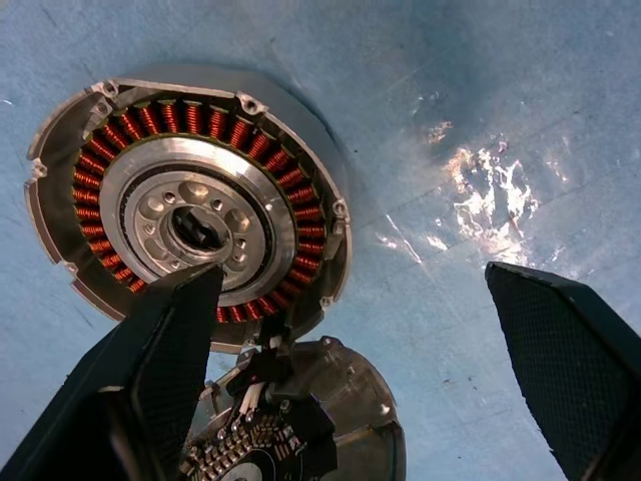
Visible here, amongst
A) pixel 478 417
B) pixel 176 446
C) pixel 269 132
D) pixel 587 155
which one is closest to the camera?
pixel 176 446

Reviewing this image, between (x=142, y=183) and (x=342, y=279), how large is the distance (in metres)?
0.064

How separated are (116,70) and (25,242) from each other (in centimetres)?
9.5

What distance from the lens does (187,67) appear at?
11.2cm

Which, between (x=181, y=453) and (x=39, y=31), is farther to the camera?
(x=39, y=31)

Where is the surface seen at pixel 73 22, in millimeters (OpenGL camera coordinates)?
(-72, 65, -114)

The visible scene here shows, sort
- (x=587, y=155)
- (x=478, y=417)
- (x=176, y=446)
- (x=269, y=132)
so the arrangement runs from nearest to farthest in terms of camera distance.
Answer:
(x=176, y=446) < (x=269, y=132) < (x=587, y=155) < (x=478, y=417)

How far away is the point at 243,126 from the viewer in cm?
10.0

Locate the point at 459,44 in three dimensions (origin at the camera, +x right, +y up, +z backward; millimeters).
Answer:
(38, 55, -108)

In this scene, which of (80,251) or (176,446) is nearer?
(176,446)

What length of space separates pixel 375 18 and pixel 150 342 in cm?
9.7

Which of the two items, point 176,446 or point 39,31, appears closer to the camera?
point 176,446

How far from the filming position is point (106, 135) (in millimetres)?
105

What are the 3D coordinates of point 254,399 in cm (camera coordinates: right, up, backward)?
(-1.9, -4.6, -11.5)

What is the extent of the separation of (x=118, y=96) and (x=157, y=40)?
0.028 meters

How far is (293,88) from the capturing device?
0.392 ft

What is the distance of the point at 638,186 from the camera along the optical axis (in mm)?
126

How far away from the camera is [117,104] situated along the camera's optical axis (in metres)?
0.100

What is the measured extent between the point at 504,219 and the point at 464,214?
0.014 metres

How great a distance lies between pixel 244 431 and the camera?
110 millimetres

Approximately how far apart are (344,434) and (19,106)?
14.8 cm

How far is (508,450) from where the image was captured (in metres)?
0.221

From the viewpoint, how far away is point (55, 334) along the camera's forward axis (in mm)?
206
